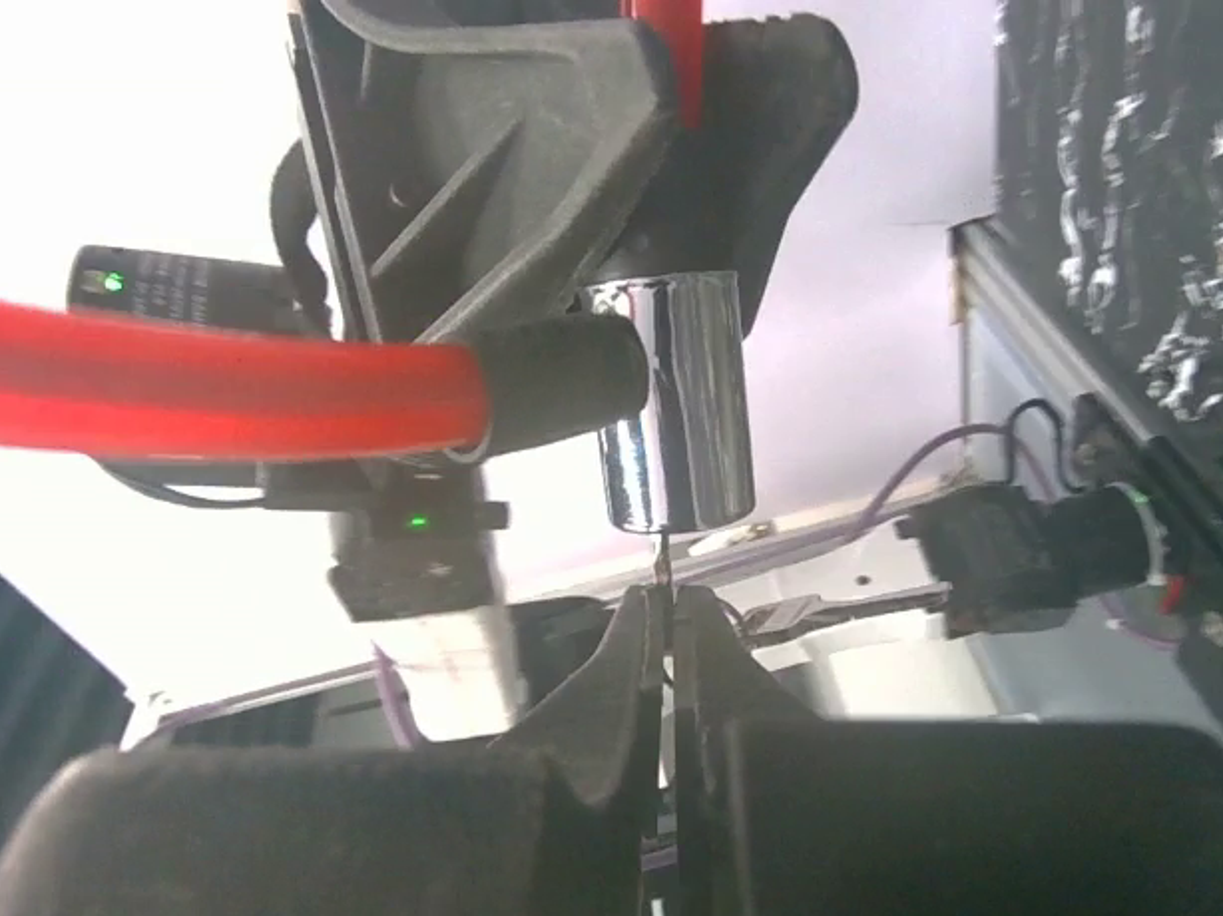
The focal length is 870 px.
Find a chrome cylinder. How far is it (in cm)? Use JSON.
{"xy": [676, 453], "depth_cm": 13.6}
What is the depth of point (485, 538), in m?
0.302
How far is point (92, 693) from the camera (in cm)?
266.2
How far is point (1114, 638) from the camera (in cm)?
63.2
